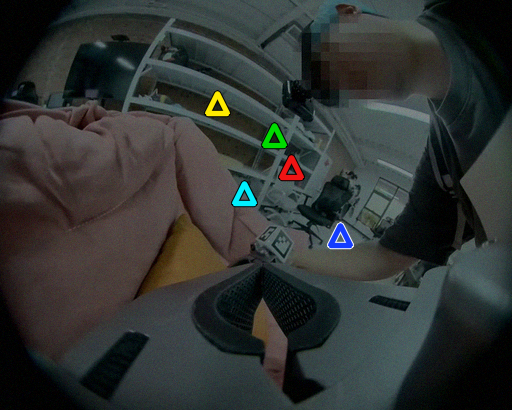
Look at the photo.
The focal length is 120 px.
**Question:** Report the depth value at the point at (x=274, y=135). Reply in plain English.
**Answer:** 2.16 meters from the camera.

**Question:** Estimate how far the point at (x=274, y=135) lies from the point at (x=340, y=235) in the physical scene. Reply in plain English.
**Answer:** About 3.28 meters, straight-line.

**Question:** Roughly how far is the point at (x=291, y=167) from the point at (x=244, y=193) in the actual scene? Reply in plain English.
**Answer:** I'd say 1.40 meters.

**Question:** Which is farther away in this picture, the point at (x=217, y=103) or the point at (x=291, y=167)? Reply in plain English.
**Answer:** I think the point at (x=291, y=167).

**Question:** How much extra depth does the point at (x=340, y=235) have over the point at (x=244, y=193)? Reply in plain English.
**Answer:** 1.06 meters behind.

